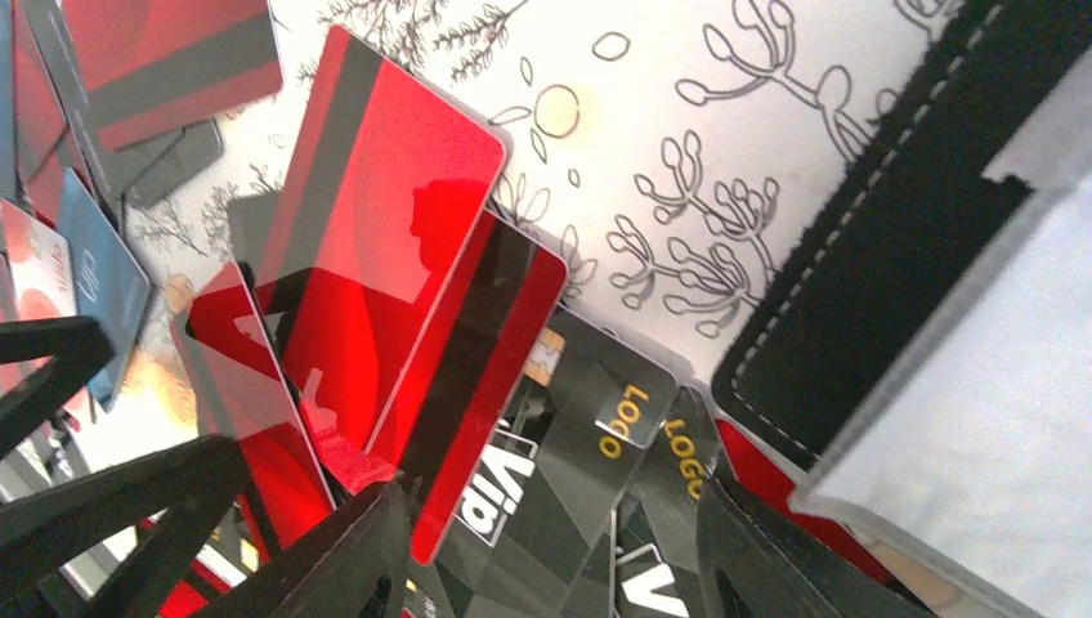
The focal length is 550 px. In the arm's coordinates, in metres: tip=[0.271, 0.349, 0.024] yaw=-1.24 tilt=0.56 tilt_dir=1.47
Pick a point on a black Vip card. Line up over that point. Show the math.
Black Vip card: at (559, 462)
Spot straight below the gripper: (594, 476)
Offset right in the picture ≈ -0.007 m
Offset up in the picture ≈ 0.001 m
Picture right, in the arm's axes = (cos(yaw), sin(yaw)) = (cos(-1.24), sin(-1.24)) = (0.325, -0.946)
Picture up, in the arm's axes = (-sin(yaw), cos(yaw)) = (0.946, 0.325)
Move = offset right × picture right + offset up × picture up = -0.007 × (0.325, -0.946) + 0.001 × (0.946, 0.325) = (-0.001, 0.007) m
New position = tip + move = (0.271, 0.349) + (-0.001, 0.007) = (0.270, 0.356) m
Distance to move = √((-0.001)² + 0.007²) = 0.007 m
Lined up already (within 0.02 m)? 0.007 < 0.02, so yes
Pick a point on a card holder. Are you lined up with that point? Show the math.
Card holder: at (916, 213)
Spot straight below the gripper: (594, 476)
Offset right in the picture ≈ 0.047 m
Offset up in the picture ≈ 0.050 m
Picture right, in the arm's axes = (cos(yaw), sin(yaw)) = (cos(-1.24), sin(-1.24)) = (0.325, -0.946)
Picture up, in the arm's axes = (-sin(yaw), cos(yaw)) = (0.946, 0.325)
Move = offset right × picture right + offset up × picture up = 0.047 × (0.325, -0.946) + 0.050 × (0.946, 0.325) = (0.063, -0.028) m
New position = tip + move = (0.271, 0.349) + (0.063, -0.028) = (0.334, 0.321) m
Distance to move = √(0.063² + (-0.028)²) = 0.069 m
Lined up (within 0.02 m)? 0.069 ≥ 0.02, so no
